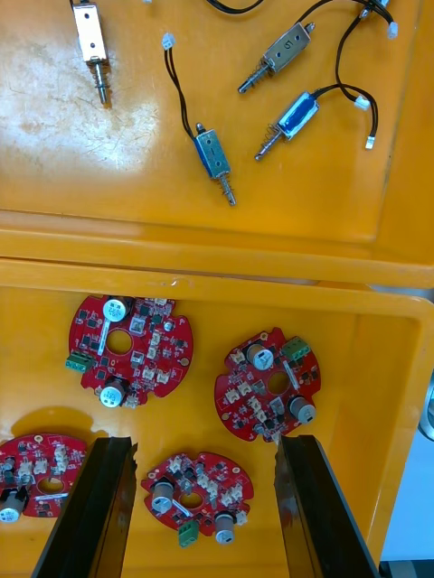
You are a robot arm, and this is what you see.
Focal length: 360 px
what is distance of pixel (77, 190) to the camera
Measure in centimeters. 24.0 cm
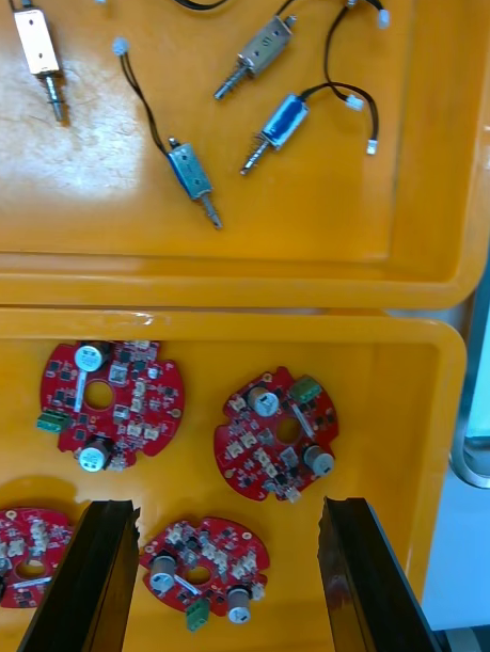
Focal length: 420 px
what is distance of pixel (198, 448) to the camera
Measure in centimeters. 28.9 cm
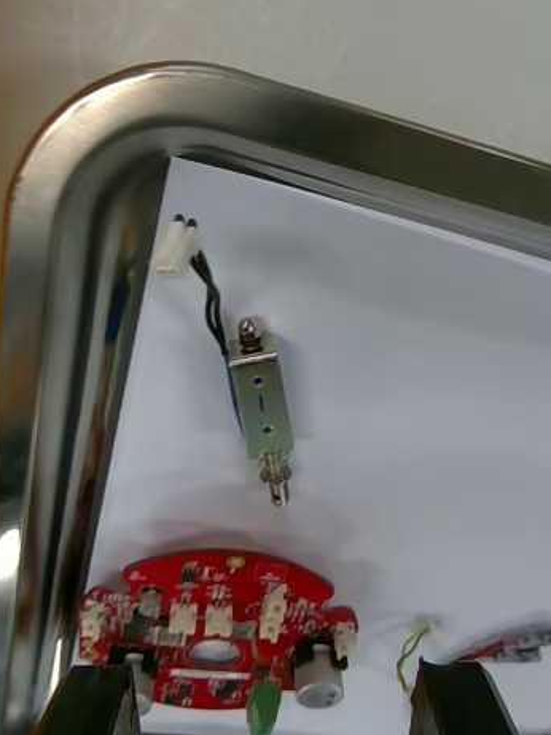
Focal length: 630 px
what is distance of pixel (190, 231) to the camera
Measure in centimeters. 16.0 cm
